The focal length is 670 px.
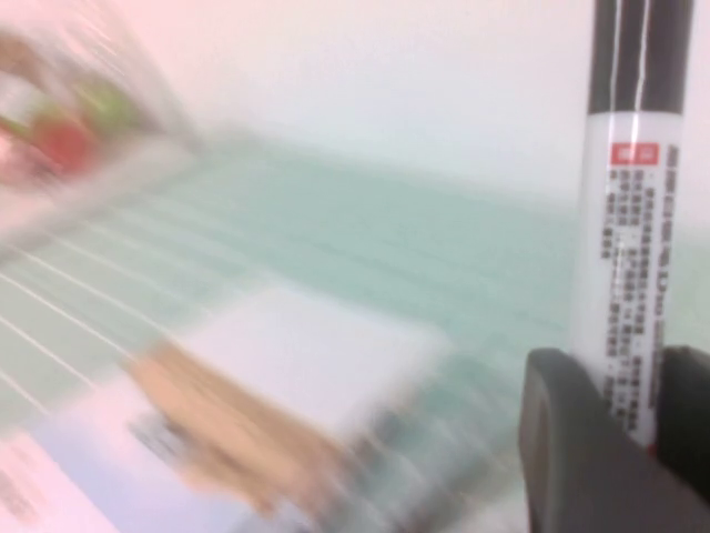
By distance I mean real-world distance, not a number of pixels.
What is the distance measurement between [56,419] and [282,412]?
171 mm

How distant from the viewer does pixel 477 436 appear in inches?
17.79

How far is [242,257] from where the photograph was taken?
67.5cm

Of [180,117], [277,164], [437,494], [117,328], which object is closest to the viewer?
[437,494]

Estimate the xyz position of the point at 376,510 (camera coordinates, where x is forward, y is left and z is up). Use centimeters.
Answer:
(39.3, -1.8, -13.8)

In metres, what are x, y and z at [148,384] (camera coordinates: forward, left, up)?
(0.509, 0.150, -0.084)

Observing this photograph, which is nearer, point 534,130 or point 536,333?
point 536,333

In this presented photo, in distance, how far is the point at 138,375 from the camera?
521 millimetres

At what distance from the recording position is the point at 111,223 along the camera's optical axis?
0.777 m

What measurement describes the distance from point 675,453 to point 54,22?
1.047 m

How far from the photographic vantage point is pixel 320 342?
52.5 cm

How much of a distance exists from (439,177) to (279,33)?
0.870ft

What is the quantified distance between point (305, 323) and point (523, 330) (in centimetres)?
17.6

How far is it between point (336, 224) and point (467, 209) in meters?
0.144

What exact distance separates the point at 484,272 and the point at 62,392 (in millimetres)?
371

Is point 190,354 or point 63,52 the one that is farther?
point 63,52

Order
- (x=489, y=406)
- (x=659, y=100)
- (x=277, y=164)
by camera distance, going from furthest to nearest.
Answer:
(x=277, y=164)
(x=489, y=406)
(x=659, y=100)

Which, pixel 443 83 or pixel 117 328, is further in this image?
pixel 443 83

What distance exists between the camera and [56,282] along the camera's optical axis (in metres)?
0.667

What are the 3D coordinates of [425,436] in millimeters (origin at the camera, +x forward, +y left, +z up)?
(450, -53, -109)

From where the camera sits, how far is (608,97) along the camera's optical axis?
4.10 inches

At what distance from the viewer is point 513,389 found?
1.599 ft

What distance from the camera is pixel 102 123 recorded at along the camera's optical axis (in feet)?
3.233
